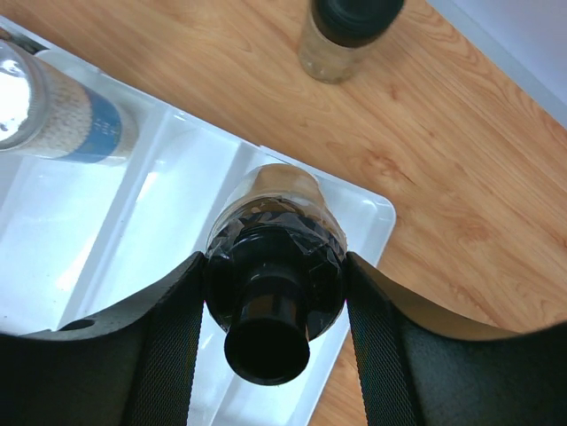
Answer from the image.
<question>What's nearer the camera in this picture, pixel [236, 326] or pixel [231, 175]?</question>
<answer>pixel [236, 326]</answer>
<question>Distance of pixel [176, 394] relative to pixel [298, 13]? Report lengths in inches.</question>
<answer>13.3 inches</answer>
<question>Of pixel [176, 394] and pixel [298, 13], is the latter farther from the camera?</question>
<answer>yes</answer>
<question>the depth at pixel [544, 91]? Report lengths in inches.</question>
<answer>13.9 inches</answer>
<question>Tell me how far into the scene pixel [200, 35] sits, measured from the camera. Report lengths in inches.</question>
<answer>12.7 inches</answer>
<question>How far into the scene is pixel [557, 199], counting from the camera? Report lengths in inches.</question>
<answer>14.0 inches</answer>
